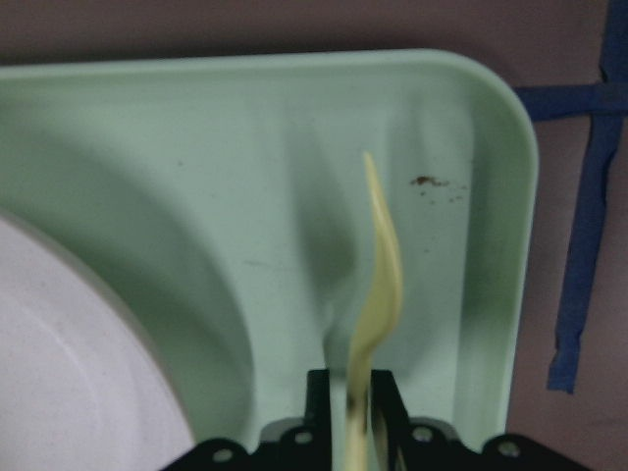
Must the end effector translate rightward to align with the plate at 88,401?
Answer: No
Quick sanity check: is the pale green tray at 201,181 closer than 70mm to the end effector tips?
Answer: No
